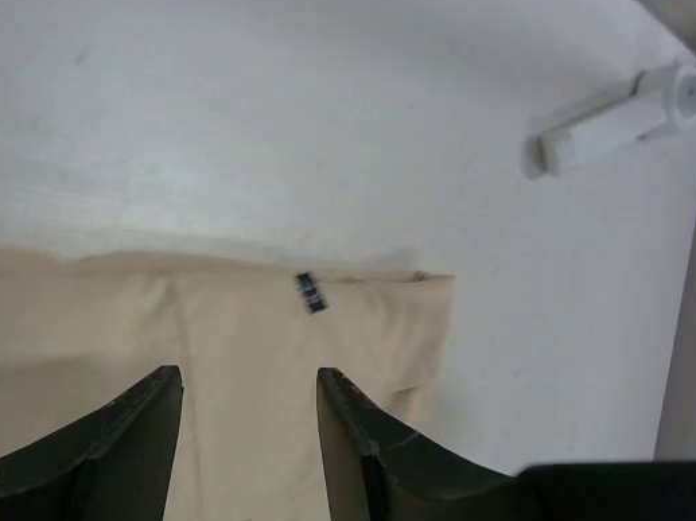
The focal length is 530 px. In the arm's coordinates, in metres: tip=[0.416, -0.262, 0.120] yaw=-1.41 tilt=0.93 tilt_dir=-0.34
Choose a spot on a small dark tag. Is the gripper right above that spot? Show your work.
Small dark tag: pixel (310, 291)
Going straight down, the gripper lands at: (134, 336)
Error right in the picture: about 0.100 m
Error up in the picture: about 0.016 m
Picture right, in the arm's axes = (cos(yaw), sin(yaw)) = (cos(-1.41), sin(-1.41)) = (0.160, -0.987)
Picture up, in the arm's axes = (-sin(yaw), cos(yaw)) = (0.987, 0.160)
Move = error right * picture right + error up * picture up = 0.100 * (0.160, -0.987) + 0.016 * (0.987, 0.160) = (0.032, -0.096) m
New position = tip + move = (0.416, -0.262) + (0.032, -0.096) = (0.448, -0.358) m
Length of the move = sqrt(0.032^2 + (-0.096)^2) = 0.101 m
Lined up (within 0.02 m)? 0.101 >= 0.02, so no
